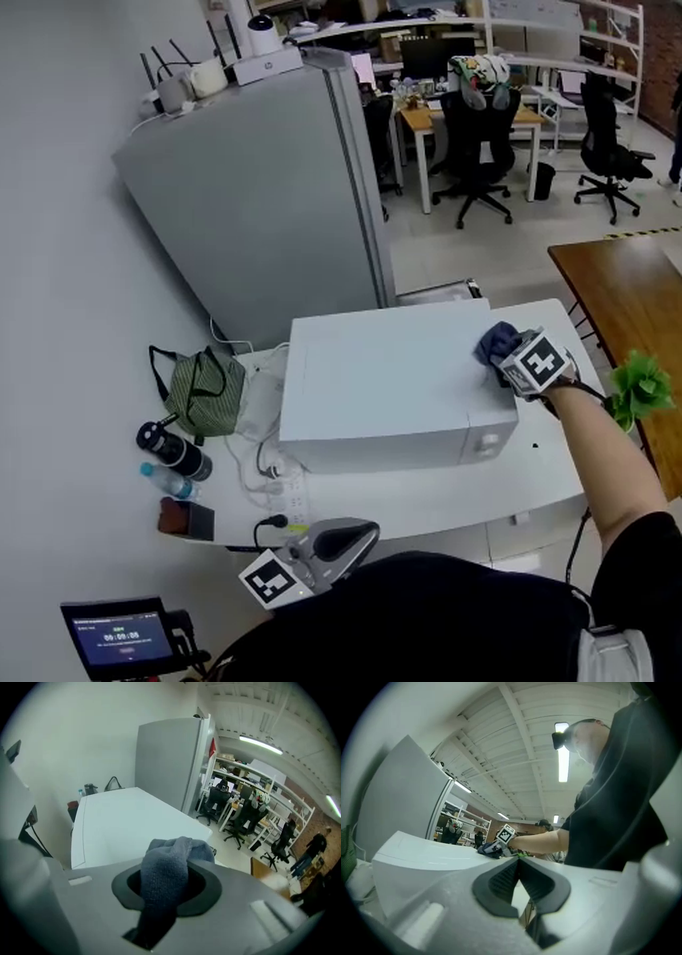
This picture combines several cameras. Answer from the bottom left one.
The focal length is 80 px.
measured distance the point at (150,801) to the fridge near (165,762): 0.383m
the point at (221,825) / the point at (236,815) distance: 0.737m
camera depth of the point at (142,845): 0.125m
